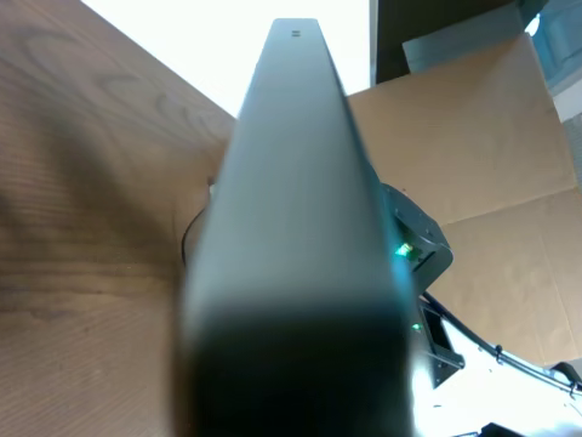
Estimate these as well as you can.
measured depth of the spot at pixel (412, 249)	0.251 m
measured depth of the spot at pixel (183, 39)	0.639 m
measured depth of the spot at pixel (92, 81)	0.461 m
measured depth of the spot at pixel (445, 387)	0.291 m
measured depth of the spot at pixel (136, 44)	0.603 m
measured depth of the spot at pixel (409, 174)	1.050 m
